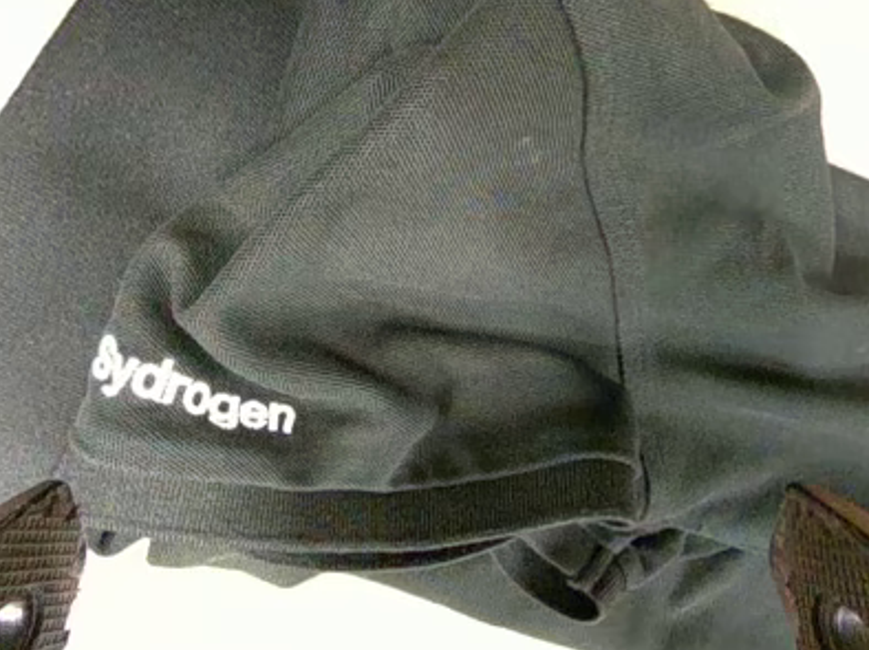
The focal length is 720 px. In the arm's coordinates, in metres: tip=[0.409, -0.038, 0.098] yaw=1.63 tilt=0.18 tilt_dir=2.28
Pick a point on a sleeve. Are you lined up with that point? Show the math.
Sleeve: at (387, 309)
Where the gripper would land: (375, 269)
Gap right in the picture ≈ 0.002 m
Gap up in the picture ≈ -0.012 m
Picture right, in the arm's axes = (cos(yaw), sin(yaw)) = (cos(1.63), sin(1.63)) = (-0.059, 0.998)
Picture up, in the arm's axes = (-sin(yaw), cos(yaw)) = (-0.998, -0.059)
Move = gap right × picture right + gap up × picture up = 0.002 × (-0.059, 0.998) + (-0.012) × (-0.998, -0.059) = (0.012, 0.003) m
Target = tip + move = (0.409, -0.038) + (0.012, 0.003) = (0.421, -0.035) m
Distance to move = √(0.012² + 0.003²) = 0.012 m
Lined up (within 0.02 m)? 0.012 < 0.02, so yes
